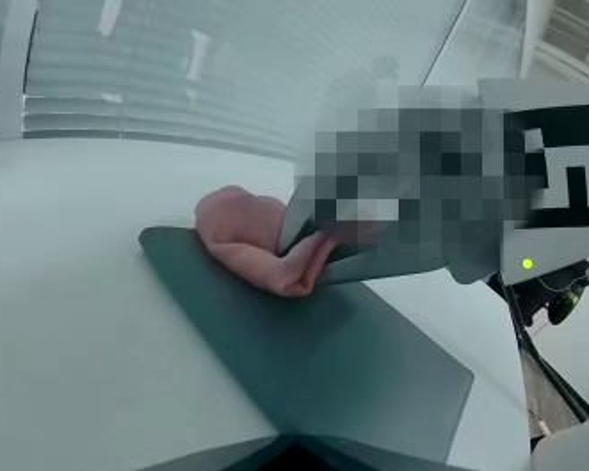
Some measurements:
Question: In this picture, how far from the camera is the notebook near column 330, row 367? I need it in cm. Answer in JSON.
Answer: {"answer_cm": 14.5}

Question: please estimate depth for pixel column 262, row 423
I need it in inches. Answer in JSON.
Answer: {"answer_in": 4.1}

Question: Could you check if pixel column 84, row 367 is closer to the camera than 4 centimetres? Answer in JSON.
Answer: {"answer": false}

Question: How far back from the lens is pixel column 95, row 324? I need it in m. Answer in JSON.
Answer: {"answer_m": 0.113}

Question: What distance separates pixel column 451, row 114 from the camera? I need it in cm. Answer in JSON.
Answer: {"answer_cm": 11.2}

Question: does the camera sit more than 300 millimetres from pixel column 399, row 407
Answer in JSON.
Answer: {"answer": false}

